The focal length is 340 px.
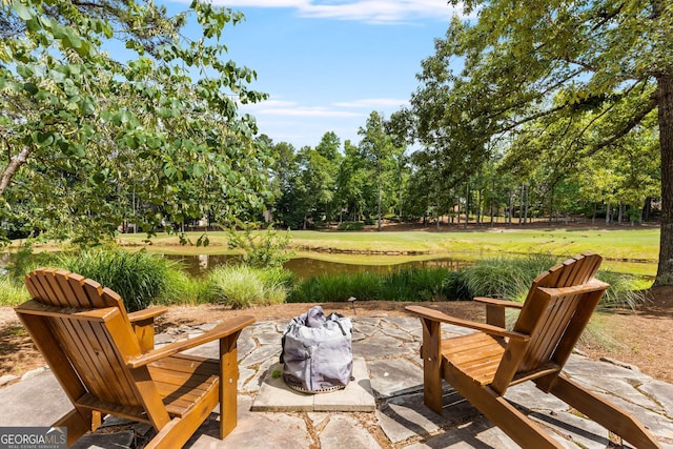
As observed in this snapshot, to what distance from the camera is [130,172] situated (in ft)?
11.8

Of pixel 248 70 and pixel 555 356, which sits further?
pixel 248 70

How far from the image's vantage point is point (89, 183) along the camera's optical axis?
435 centimetres

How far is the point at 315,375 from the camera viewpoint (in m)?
2.38

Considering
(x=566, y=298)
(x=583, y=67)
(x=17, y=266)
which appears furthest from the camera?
(x=17, y=266)

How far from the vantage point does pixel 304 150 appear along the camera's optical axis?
132ft

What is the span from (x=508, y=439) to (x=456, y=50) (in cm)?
859

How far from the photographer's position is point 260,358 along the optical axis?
3160mm

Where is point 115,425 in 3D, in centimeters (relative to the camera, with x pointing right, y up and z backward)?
(-140, -127, -215)

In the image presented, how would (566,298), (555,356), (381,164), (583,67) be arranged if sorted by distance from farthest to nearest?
1. (381,164)
2. (583,67)
3. (555,356)
4. (566,298)

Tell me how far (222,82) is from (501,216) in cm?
5388

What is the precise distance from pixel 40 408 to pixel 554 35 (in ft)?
23.8

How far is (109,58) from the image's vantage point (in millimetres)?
2891

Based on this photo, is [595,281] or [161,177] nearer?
[595,281]

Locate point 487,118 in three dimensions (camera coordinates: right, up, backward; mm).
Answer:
(3149, 2216, -7059)

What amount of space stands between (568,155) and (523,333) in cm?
827

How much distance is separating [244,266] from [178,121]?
5.84m

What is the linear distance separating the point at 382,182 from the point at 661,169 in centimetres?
2733

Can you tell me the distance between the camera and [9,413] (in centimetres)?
223

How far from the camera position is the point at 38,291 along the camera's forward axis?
1542 millimetres

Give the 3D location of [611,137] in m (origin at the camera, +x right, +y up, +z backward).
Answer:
(6.66, 2.11, -8.20)

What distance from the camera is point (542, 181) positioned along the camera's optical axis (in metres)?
9.13

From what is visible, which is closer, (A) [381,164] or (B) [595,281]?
(B) [595,281]
